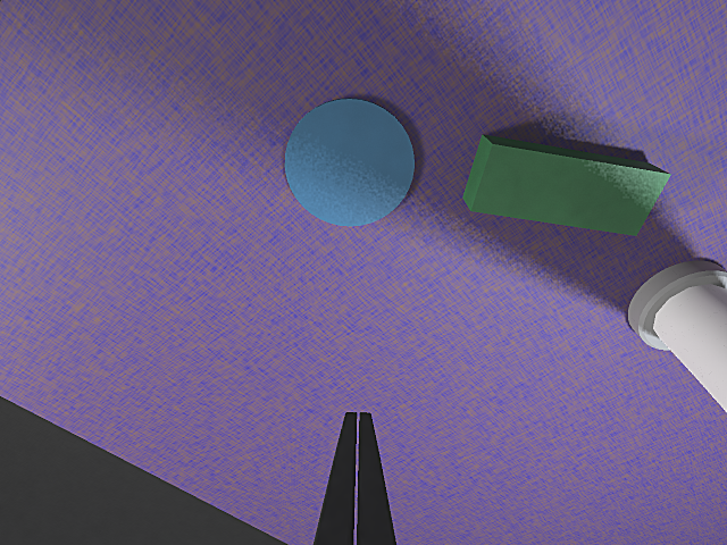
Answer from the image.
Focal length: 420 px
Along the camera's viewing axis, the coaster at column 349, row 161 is 31 cm out.
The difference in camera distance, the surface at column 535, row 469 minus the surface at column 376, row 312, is 14 cm.
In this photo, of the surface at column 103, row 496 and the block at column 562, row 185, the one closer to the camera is the block at column 562, row 185.
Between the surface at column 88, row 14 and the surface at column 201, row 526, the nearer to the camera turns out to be the surface at column 88, row 14.
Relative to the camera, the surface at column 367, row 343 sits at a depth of 41 cm.
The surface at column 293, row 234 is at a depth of 35 cm.
